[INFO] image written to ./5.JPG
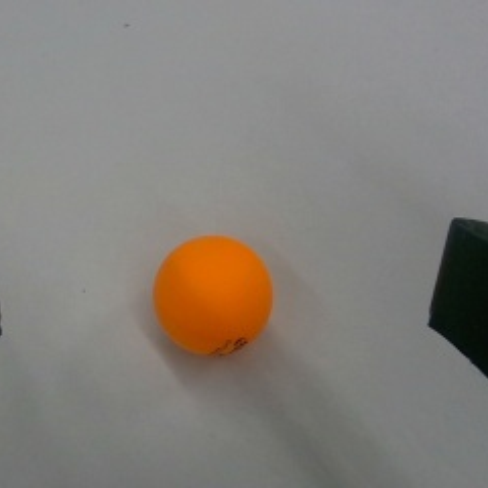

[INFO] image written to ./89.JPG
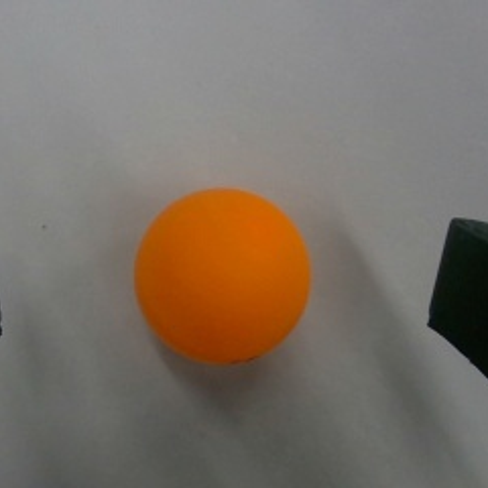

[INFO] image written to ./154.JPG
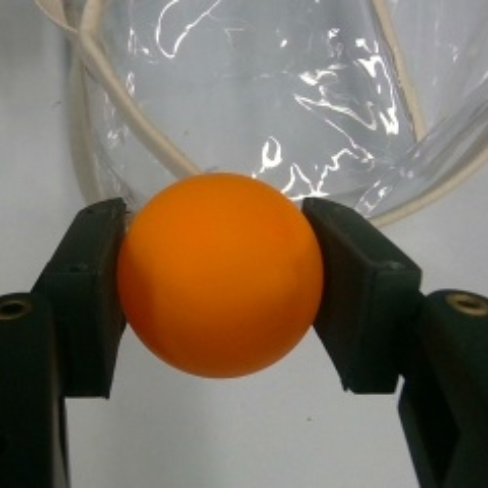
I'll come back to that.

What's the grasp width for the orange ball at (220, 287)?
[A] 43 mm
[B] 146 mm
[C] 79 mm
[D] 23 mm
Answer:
[A]
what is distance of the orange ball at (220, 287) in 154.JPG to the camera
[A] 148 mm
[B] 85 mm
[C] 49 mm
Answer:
[B]
